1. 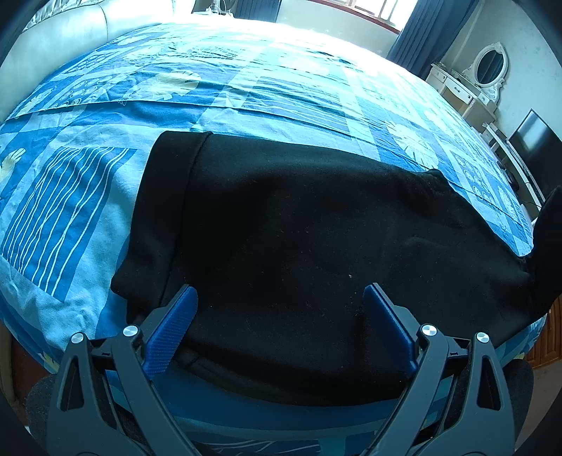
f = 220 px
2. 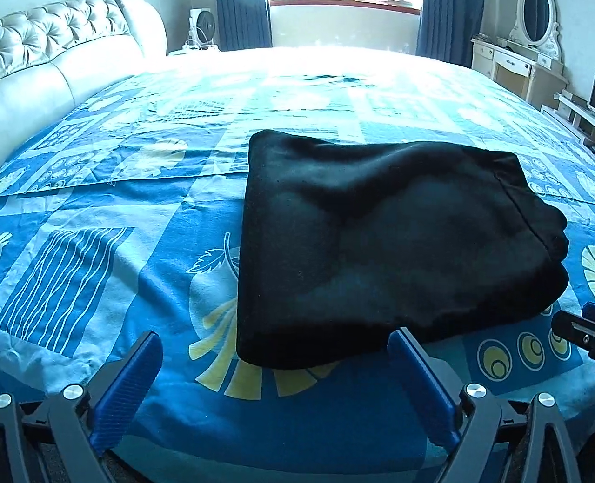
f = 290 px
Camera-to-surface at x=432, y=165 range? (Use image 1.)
28 centimetres
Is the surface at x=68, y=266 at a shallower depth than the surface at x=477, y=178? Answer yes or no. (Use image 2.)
yes
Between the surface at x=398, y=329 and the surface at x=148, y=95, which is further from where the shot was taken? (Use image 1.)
the surface at x=148, y=95
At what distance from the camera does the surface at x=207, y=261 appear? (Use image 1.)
11 centimetres
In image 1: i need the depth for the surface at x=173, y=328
8 centimetres
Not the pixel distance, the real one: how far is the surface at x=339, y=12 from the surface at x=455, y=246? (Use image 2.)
302 centimetres
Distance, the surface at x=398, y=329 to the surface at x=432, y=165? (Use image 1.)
32 centimetres
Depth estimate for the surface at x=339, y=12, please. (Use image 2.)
216 centimetres
